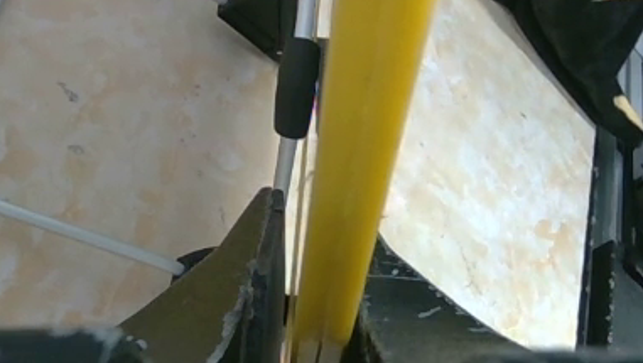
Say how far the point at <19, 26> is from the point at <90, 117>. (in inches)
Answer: ~1.9 in
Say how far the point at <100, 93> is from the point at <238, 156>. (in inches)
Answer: ~2.8 in
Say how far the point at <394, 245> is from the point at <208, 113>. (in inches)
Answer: ~4.7 in
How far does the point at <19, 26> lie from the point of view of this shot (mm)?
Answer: ~288 mm
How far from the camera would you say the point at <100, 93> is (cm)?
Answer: ~30.2 cm
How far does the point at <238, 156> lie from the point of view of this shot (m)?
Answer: ~0.342 m
